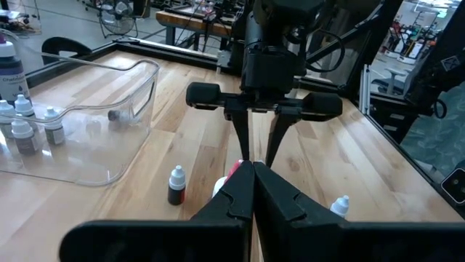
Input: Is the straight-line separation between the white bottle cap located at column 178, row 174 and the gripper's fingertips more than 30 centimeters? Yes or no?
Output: no
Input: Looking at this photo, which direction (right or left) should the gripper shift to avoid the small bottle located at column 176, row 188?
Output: right
